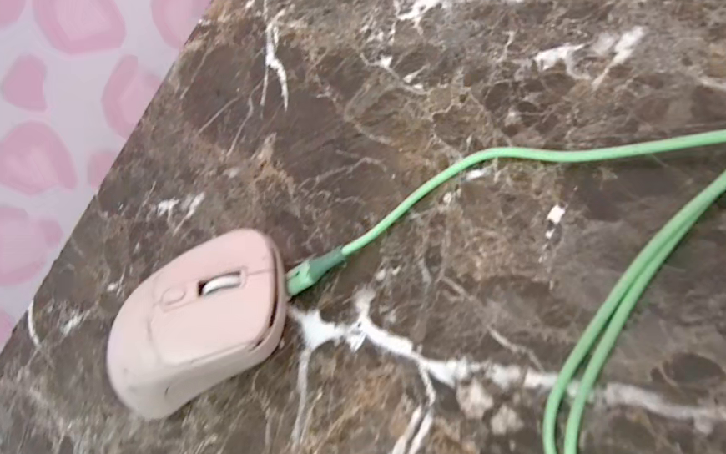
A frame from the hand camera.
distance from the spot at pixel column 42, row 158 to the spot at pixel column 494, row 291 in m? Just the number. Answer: 0.413
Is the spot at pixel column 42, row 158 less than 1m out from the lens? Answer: Yes.
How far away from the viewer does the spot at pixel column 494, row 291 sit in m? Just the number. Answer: 0.201
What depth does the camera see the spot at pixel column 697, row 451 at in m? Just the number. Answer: 0.143
